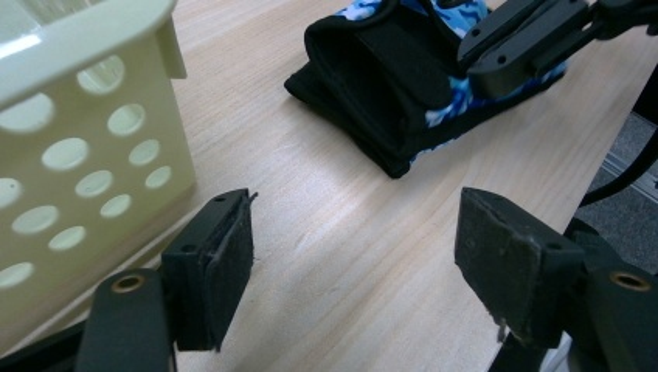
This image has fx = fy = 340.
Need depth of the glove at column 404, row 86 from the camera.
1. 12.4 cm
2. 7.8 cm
1
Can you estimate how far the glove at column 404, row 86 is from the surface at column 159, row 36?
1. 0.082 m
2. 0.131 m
1
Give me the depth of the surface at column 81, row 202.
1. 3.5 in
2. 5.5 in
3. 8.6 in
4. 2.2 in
1
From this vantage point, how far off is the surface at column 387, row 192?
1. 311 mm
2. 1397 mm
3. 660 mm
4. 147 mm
4
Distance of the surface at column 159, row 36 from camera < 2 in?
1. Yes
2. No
2
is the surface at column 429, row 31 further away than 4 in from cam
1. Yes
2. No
1
